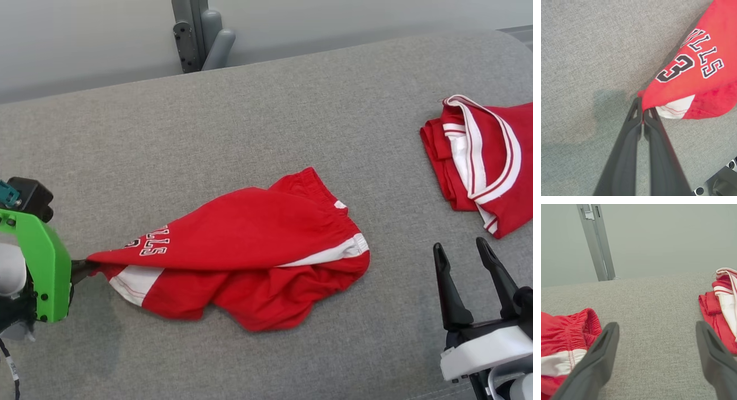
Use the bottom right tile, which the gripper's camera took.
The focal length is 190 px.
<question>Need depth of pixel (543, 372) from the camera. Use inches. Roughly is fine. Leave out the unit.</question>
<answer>7</answer>
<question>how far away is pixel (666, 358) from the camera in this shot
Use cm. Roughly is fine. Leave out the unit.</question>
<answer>23</answer>
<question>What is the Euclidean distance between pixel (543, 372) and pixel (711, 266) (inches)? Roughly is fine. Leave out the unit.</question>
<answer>27</answer>
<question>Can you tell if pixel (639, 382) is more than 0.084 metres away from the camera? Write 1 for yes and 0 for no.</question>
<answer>1</answer>
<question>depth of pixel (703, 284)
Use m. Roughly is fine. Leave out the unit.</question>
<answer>0.39</answer>
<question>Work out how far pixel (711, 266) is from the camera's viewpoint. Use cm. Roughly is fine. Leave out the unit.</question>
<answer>72</answer>
